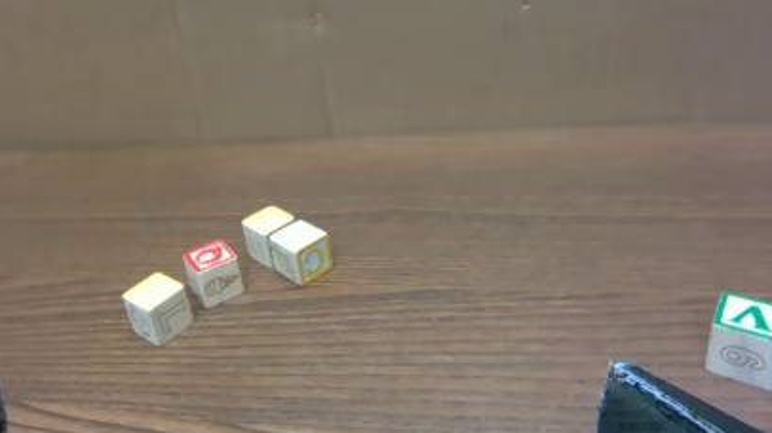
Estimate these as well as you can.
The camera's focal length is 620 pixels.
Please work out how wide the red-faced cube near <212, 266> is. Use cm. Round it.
approximately 3 centimeters

